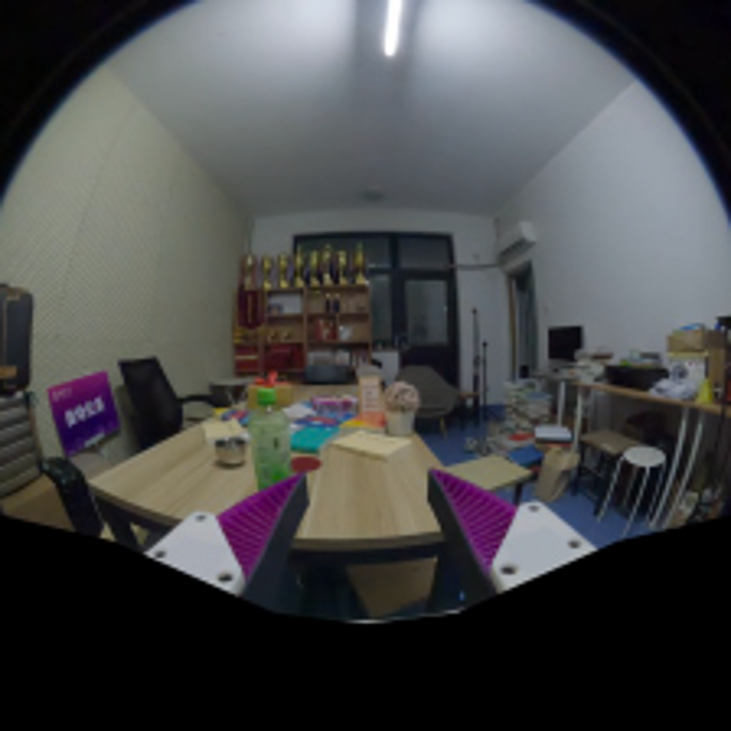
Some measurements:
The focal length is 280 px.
Please tell me the depth of the green bottle at (269, 442) as seen from the camera. Measure in meters.

0.40

Do you see a black chair anywhere?

yes

how far apart the dark doorway at (419, 311) and the spot at pixel (448, 243)
Measure in meters.

1.16

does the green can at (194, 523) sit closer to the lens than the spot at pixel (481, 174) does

not in this picture

Is it more than 0.4 meters from the camera to the spot at pixel (386, 412)?

yes

How far off is the spot at pixel (275, 210) from the spot at pixel (177, 337)? Measure in meters.

2.42

Give the pixel coordinates of a wooden table.

(148, 484)

